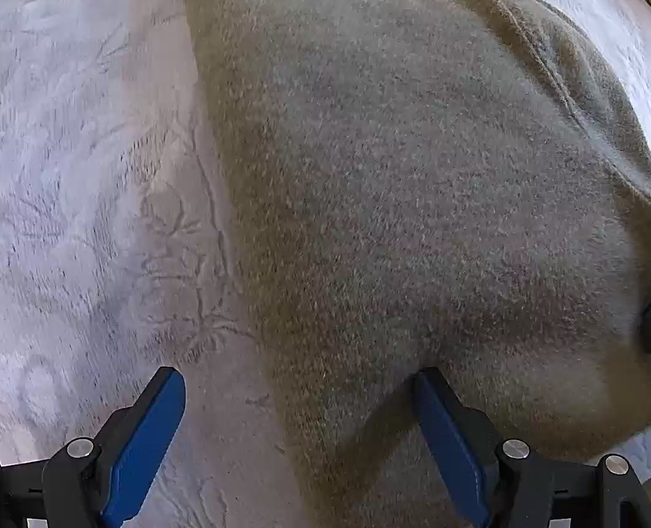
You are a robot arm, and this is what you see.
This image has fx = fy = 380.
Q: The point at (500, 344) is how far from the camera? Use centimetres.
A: The depth is 12.8 centimetres.
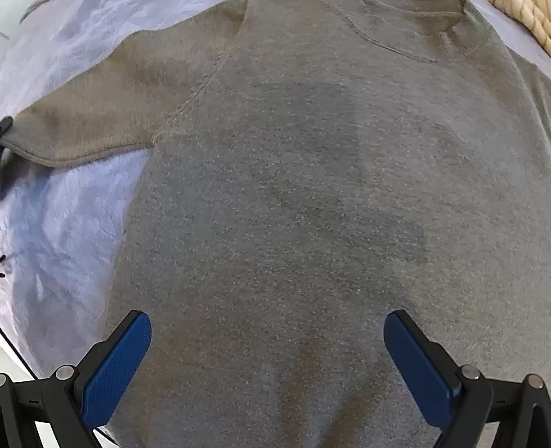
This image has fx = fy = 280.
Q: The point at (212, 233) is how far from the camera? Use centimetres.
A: The depth is 17.7 centimetres.
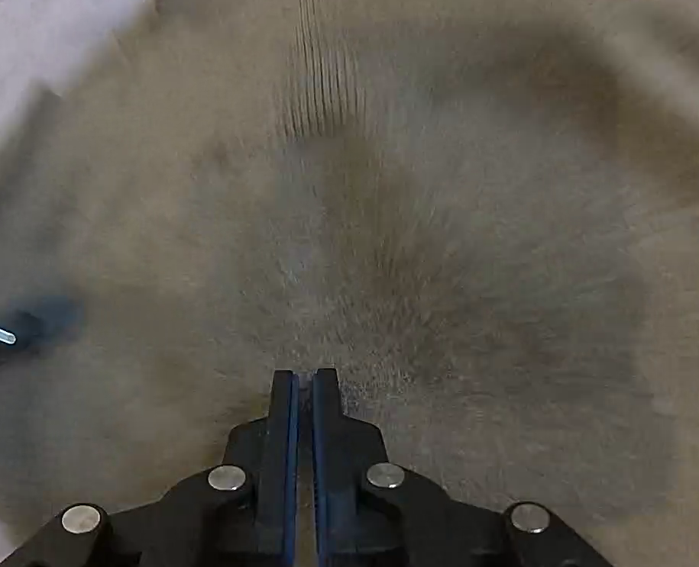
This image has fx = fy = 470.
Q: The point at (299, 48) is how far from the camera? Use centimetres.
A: The depth is 16.8 centimetres.
